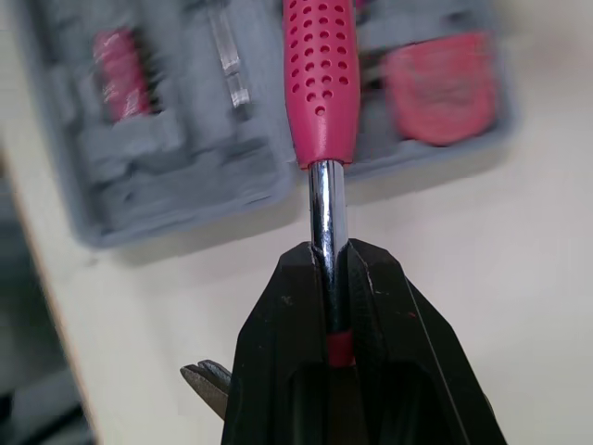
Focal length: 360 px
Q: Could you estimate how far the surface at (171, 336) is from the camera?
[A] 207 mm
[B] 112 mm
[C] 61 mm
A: A
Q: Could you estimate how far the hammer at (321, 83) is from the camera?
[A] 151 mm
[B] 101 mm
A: B
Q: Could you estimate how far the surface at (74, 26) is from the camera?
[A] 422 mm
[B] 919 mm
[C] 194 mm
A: C
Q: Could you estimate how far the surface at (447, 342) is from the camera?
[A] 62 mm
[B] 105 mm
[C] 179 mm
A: A
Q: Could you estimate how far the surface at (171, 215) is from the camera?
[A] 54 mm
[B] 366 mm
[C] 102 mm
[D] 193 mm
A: D
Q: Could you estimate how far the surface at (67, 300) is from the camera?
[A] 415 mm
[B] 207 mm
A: B
